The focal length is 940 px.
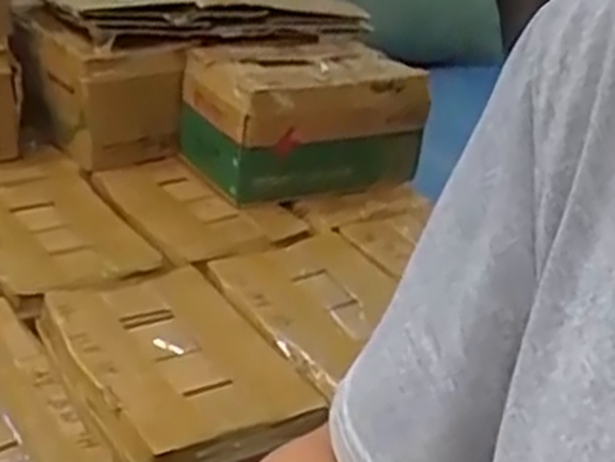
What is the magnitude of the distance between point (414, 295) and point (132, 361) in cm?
81.0

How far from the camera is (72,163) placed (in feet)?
5.15

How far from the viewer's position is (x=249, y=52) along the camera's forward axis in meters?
1.58

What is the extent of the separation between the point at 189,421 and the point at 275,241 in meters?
0.43

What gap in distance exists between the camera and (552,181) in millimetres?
275

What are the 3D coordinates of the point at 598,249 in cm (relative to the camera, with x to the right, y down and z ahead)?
(8.0, 0.5, 25.9)

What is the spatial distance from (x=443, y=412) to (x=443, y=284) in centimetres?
4.4

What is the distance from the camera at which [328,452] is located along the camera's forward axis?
15.25 inches

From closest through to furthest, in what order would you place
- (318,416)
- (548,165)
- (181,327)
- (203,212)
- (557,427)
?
1. (557,427)
2. (548,165)
3. (318,416)
4. (181,327)
5. (203,212)

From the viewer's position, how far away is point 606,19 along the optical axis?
0.882 ft

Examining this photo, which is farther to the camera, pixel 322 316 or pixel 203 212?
pixel 203 212

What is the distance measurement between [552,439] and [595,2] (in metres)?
0.13

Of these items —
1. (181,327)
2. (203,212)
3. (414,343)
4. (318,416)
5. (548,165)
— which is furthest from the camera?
(203,212)

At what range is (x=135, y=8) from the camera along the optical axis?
1.57 metres

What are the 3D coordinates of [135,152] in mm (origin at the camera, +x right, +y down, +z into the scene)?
(-289, -132, 1591)

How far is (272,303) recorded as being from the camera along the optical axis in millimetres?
1254

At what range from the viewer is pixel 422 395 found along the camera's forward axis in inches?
13.18

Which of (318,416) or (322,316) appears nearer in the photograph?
(318,416)

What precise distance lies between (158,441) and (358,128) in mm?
704

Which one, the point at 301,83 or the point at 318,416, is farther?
the point at 301,83

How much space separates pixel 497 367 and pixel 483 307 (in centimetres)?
2.3

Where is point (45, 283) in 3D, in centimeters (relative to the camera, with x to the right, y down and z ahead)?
(-35.1, 7.0, 125.8)

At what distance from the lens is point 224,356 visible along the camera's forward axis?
1.13m
